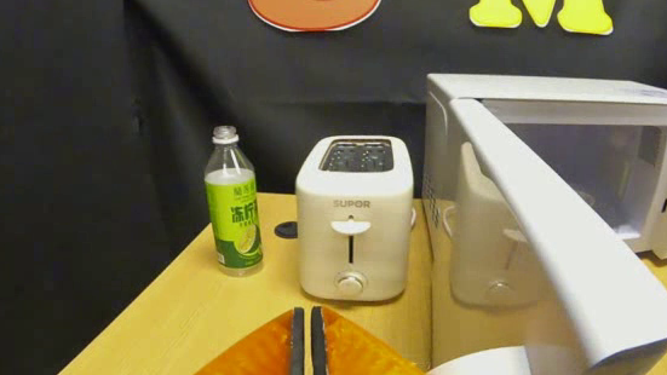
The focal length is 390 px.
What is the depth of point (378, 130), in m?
0.69
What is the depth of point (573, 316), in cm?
7.6
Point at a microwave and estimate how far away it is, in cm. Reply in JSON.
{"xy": [580, 300], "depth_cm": 7.8}
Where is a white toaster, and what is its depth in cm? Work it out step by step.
Position in the image: (354, 176)
Endpoints: (298, 218), (413, 218)
Apparent span = 413 - 298 = 115 px
True span ~ 10.5 cm
Depth = focal length * true span / apparent span = 390 * 10.5 / 115 = 35.6 cm
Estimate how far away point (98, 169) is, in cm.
61.3
